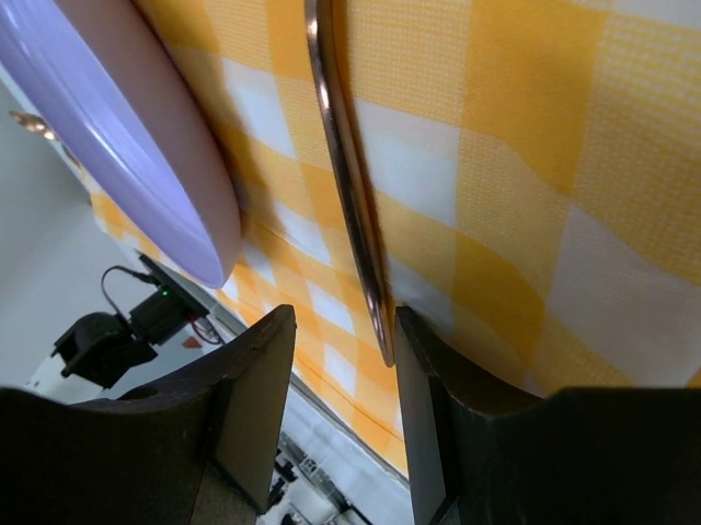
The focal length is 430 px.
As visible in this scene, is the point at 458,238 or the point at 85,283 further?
the point at 85,283

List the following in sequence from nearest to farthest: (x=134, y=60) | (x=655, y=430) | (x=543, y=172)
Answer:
1. (x=655, y=430)
2. (x=543, y=172)
3. (x=134, y=60)

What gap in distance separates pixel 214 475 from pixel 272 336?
0.046 meters

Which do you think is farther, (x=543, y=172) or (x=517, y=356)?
(x=517, y=356)

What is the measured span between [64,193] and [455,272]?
2.562 feet

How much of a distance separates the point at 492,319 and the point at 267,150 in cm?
8.4

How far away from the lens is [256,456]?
0.321ft

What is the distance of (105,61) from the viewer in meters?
0.113

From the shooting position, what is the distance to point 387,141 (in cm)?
9.3

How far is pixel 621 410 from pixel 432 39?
0.060 meters

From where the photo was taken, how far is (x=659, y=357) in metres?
0.071

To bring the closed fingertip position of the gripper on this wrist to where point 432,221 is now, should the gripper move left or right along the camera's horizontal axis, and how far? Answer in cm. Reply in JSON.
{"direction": "right", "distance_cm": 2.2}

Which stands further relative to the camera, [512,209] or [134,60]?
[134,60]

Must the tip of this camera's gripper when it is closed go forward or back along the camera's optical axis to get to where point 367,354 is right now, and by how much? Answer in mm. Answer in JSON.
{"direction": "forward", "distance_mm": 47}

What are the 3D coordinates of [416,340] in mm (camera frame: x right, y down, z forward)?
(14, 20, 107)

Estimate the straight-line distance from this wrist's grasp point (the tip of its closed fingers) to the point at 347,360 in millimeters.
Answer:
75

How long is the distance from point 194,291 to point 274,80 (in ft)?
1.504

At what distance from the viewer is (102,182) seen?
0.906 feet

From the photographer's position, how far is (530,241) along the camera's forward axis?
0.253ft

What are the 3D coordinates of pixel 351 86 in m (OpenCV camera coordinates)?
(-0.002, -0.036, 0.090)

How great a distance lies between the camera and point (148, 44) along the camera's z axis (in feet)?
0.419

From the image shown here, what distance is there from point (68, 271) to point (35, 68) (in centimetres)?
62.0

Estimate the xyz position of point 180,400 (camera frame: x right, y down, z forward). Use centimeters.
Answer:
(-2.8, 2.2, 6.7)

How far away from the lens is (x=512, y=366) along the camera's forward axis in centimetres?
10.9

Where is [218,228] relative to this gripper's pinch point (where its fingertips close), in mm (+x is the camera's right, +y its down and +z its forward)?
(-46, -31, 9)

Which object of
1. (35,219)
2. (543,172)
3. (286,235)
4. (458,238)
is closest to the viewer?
(543,172)

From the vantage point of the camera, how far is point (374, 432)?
23.2 cm
